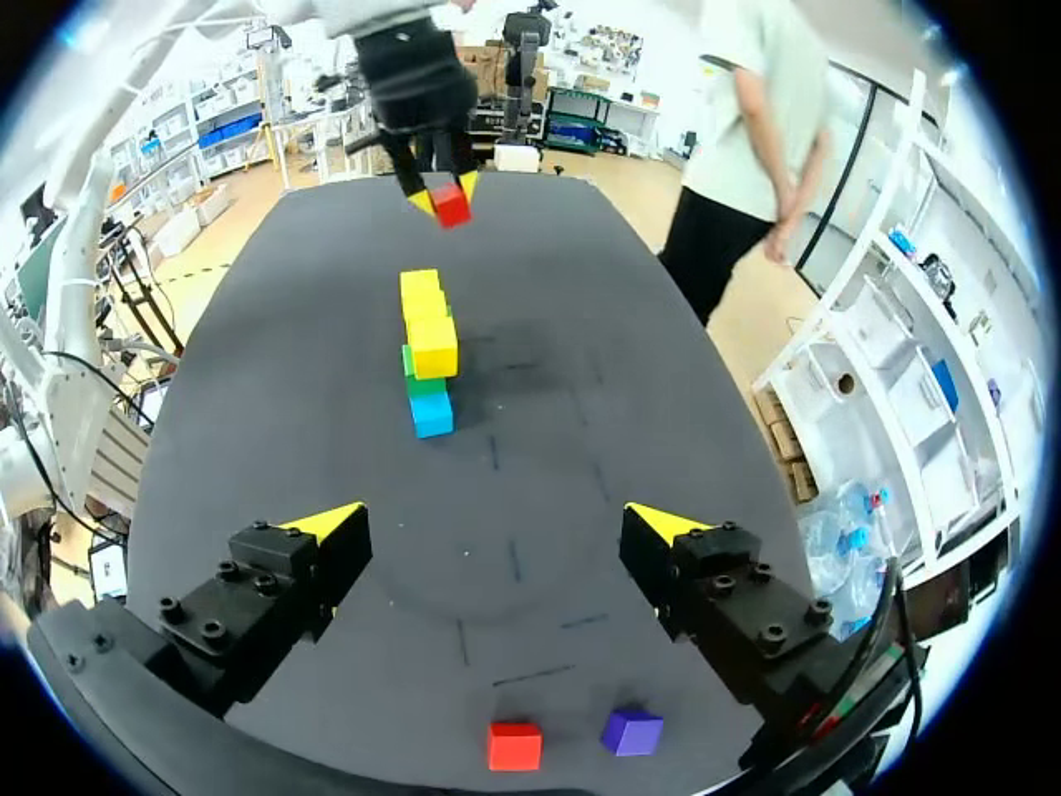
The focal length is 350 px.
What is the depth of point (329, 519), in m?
0.084
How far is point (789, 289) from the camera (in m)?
1.963
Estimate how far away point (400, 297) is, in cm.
38.2
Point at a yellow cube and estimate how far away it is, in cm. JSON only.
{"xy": [433, 335], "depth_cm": 23.0}
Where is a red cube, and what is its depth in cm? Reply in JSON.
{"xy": [451, 203], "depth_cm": 29.4}
